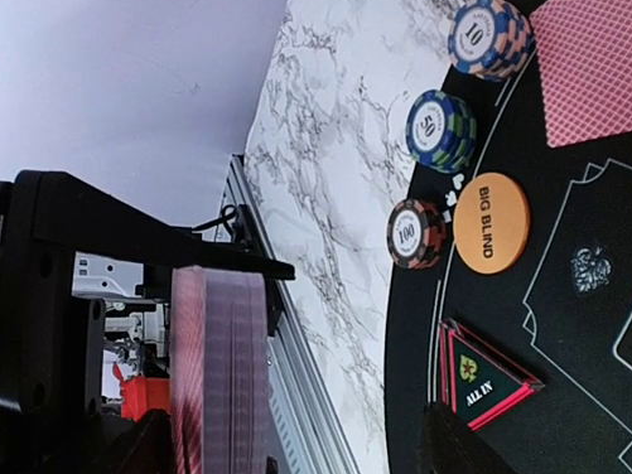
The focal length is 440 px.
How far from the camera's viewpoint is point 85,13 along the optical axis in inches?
18.29

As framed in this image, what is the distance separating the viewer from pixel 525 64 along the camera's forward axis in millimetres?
181

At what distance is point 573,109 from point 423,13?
139 mm

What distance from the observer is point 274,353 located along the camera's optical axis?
468mm

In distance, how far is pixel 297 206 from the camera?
43.4cm

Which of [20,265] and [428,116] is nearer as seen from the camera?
[20,265]

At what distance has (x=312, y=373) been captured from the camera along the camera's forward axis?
15.05 inches

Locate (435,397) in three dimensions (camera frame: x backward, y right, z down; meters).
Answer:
(-0.232, 0.069, 0.092)

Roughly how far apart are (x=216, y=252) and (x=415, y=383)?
0.570 ft

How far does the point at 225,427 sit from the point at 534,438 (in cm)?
15.4

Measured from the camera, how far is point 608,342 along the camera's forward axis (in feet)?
0.464

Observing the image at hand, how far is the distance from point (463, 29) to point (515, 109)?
1.86 inches

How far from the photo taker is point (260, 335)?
8.8 centimetres

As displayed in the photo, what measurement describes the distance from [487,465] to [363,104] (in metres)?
0.293

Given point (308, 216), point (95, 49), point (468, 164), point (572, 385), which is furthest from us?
point (95, 49)

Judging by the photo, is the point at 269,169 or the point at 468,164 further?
the point at 269,169

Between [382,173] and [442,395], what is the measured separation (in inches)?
6.00

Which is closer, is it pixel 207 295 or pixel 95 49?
pixel 207 295

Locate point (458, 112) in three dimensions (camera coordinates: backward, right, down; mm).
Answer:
(-203, 71, -61)

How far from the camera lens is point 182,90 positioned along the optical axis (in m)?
0.595

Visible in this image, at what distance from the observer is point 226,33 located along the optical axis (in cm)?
55.0

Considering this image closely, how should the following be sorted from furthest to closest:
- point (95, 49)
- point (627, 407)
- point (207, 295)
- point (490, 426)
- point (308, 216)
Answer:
point (95, 49)
point (308, 216)
point (490, 426)
point (627, 407)
point (207, 295)

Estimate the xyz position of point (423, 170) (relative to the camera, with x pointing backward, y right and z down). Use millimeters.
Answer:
(-254, 64, -39)
